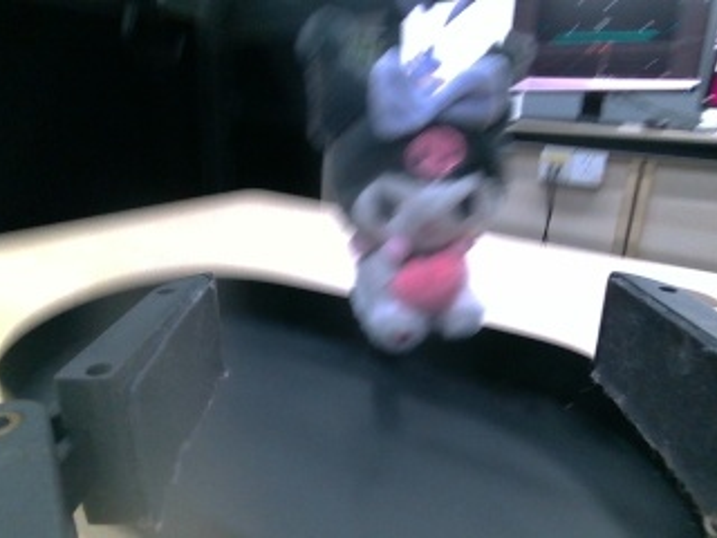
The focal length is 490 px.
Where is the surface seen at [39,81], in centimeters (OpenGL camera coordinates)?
(-74.1, 43.5, -113.5)

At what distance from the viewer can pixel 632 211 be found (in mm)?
1287

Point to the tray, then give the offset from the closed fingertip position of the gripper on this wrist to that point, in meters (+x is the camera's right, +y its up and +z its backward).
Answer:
[61,337], offset (-0.163, -0.029, -0.138)

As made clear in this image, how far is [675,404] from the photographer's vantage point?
70 mm

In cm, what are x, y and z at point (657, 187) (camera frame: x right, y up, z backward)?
(77.6, 21.2, -124.3)

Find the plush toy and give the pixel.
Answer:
(413, 182)

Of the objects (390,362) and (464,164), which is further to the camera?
(390,362)

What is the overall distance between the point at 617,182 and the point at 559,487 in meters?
1.313

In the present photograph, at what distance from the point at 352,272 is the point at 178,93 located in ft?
3.838

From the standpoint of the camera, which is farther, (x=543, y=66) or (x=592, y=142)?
(x=543, y=66)

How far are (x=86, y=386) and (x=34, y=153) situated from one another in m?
1.360

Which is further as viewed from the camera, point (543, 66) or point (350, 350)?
point (543, 66)

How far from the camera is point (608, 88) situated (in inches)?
60.86

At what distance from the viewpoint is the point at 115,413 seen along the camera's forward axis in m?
0.065

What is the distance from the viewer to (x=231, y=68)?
144.4cm

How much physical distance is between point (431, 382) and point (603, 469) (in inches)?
3.31

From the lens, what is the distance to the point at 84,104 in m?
1.209

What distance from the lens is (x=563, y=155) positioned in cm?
132.4

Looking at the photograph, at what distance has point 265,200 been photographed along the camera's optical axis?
2.305ft
